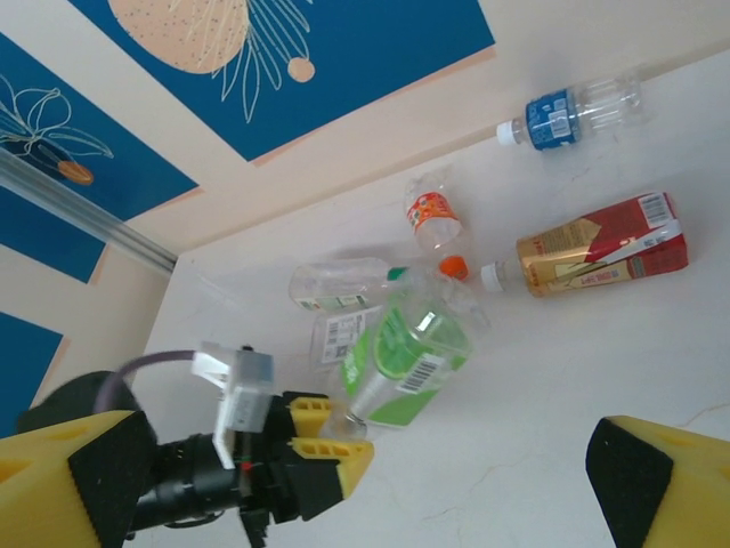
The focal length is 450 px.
The white label at <431, 370> is on the left or the right of the end effector?
Right.
Is the orange cap at <452, 263> within a radius of 20cm around the gripper fingertips? Return a boolean.
False
